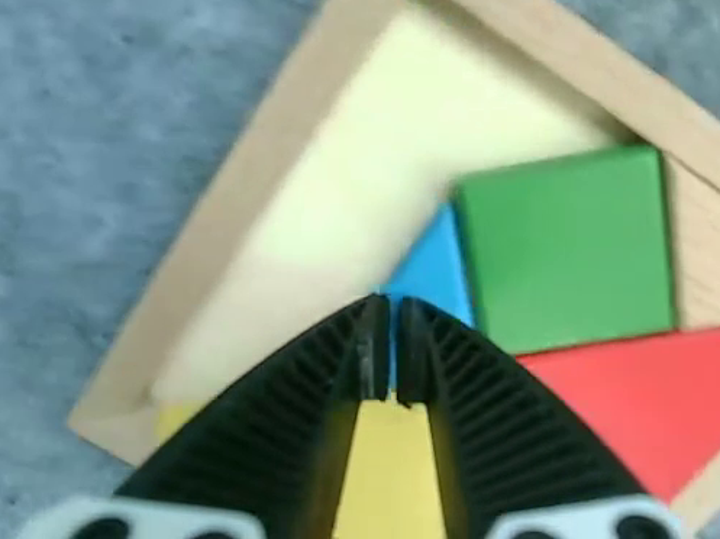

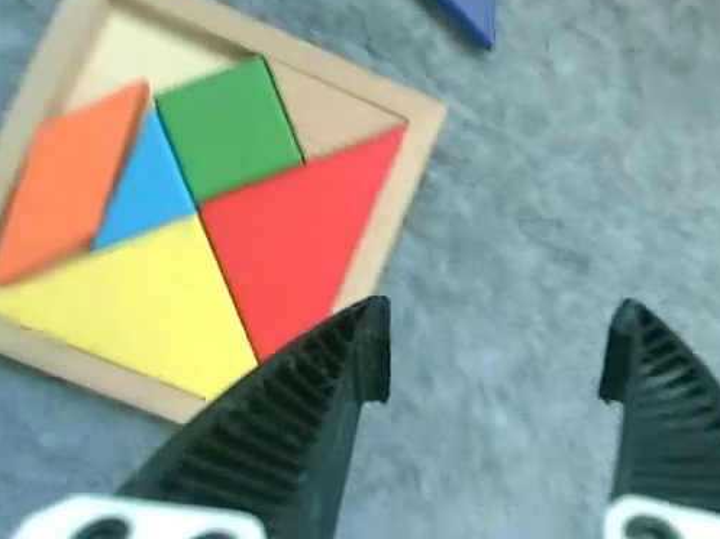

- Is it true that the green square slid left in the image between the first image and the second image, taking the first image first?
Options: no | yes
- yes
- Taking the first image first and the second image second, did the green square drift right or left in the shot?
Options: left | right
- left
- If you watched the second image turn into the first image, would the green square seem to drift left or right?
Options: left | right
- right
